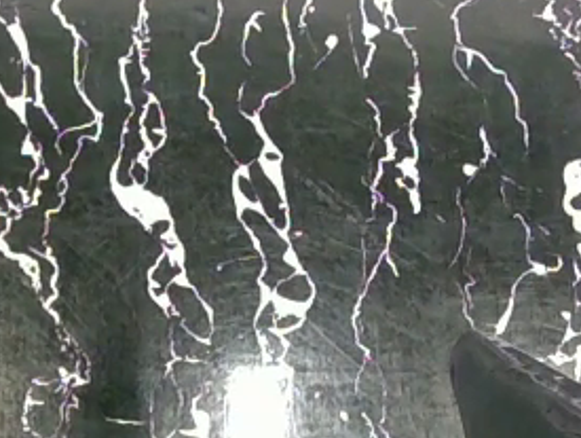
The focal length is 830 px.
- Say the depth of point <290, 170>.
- 38.1 cm.
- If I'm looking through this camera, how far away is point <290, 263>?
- 37.2 cm.
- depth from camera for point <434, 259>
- 38.9 cm.
